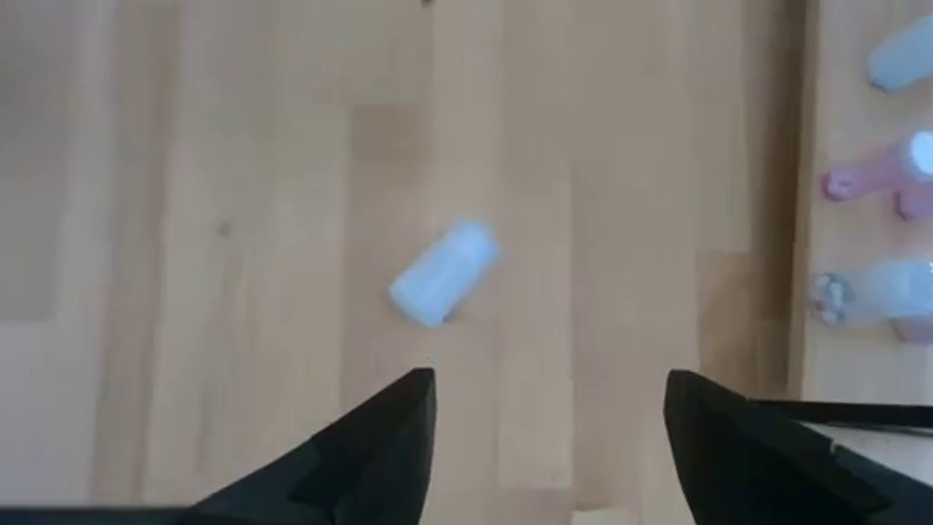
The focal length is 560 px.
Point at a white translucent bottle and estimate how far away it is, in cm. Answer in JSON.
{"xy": [894, 290], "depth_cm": 30.6}
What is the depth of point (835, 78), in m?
0.383
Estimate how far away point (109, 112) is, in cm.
29.5
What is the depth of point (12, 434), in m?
0.270
